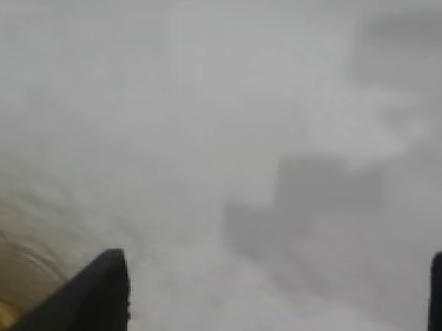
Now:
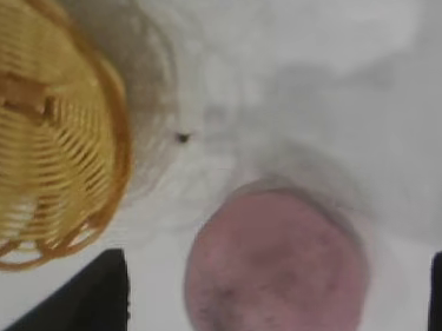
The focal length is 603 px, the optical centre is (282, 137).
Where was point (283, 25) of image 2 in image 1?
[183, 293]
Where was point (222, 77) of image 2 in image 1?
out of view
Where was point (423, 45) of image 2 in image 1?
[296, 306]
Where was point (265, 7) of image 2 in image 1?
[168, 279]
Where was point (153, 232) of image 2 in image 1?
out of view
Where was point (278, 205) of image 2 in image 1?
out of view
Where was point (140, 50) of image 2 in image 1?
hidden
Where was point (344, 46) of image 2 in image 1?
[234, 309]
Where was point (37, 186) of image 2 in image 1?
out of view
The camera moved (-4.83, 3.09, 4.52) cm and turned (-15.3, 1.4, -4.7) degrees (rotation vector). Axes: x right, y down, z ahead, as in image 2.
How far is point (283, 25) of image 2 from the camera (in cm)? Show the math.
In image 1: (183, 293)
Lens distortion: small
With the camera's turn undone = (183, 293) rotated by (15.3, -1.4, 4.7) degrees = (165, 120)
Shift in x = 165 - 283 = -118 px
Pixels from centre = 165 - 282 = -117 px
Depth = (focal length * move right - pixels from centre * move ahead) / shift = (603 * (-4.83) - (-117) * 4.52) / (-118) = (-2912.49 - (-528.84)) / (-118) = -2383.65 / (-118) = 20.2 cm
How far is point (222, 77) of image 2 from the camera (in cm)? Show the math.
In image 1: out of view, so can't triangulate
Depth by eye ≈ 21.6 cm
